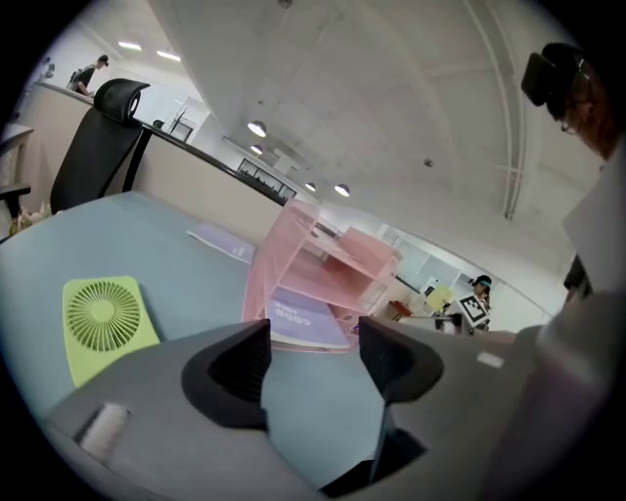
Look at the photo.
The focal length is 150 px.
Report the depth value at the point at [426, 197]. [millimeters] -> It's roughly 3242 mm from the lens.
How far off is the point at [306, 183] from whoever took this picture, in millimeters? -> Around 6295 mm.
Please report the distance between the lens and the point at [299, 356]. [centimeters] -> Its depth is about 28.6 cm.
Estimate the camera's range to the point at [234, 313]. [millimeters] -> Close to 291 mm.
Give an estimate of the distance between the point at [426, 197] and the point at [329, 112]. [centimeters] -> It comes to 329.7 cm.
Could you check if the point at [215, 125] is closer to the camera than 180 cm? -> no
